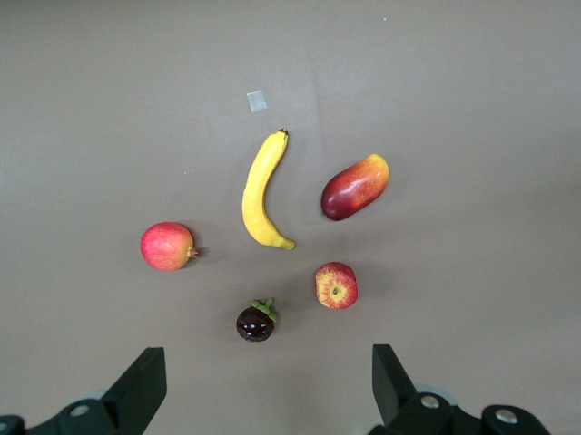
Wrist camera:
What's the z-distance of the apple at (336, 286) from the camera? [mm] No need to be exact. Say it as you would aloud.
Five hundred twenty-eight millimetres
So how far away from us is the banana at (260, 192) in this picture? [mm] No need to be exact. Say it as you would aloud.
Five hundred forty-two millimetres
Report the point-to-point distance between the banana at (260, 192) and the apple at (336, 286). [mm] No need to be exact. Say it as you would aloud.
One hundred eighty-three millimetres
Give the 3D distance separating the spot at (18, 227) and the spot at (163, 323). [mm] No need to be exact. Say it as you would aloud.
Two hundred ninety-five millimetres
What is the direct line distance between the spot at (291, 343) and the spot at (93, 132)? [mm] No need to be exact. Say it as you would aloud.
Four hundred eighty-six millimetres
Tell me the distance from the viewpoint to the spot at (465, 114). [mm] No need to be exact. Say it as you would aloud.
Five hundred forty-eight millimetres
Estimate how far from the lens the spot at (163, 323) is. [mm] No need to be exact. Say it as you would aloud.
Six hundred eighteen millimetres
